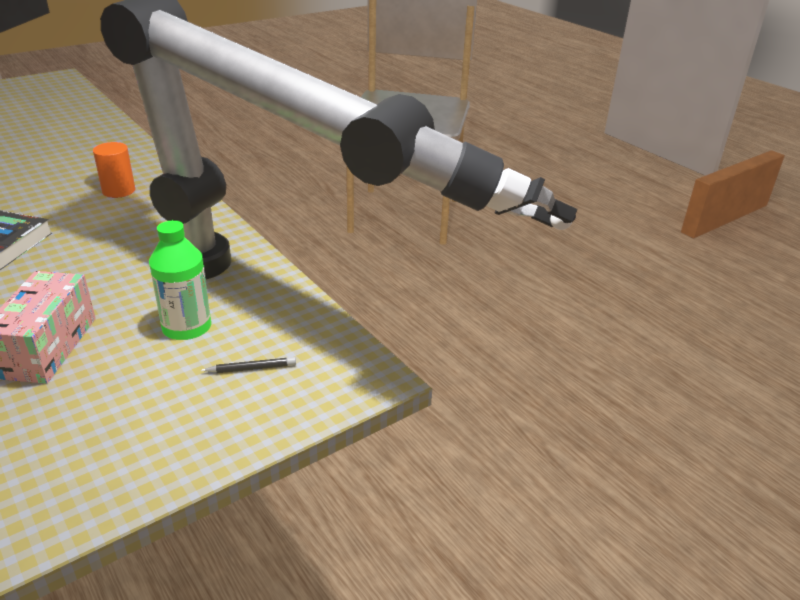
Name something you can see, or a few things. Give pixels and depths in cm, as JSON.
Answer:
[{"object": "bottle", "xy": [179, 284], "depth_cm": 87.0}, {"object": "pen", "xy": [252, 365], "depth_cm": 86.7}]

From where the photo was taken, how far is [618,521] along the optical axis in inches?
70.98

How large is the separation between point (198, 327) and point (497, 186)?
1.399ft

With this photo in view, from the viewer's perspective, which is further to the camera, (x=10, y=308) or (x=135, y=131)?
(x=135, y=131)

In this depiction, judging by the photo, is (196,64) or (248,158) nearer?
(196,64)

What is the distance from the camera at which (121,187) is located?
48.05 inches

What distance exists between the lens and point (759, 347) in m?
2.406

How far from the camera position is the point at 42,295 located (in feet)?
2.845

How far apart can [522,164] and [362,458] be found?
2068 millimetres

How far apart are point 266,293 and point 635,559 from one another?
119.7cm

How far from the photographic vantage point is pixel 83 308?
0.912 m

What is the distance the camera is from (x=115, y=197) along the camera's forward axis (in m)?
1.226

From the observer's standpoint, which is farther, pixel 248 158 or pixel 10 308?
pixel 248 158

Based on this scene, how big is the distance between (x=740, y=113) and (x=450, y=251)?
245.4 cm

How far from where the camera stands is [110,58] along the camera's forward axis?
15.530ft

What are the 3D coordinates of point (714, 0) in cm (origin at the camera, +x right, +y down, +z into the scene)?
(138.8, -132.2, 320.5)

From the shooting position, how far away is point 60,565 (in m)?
0.648

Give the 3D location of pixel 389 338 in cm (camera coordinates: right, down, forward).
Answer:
(-3.4, 12.6, 238.2)
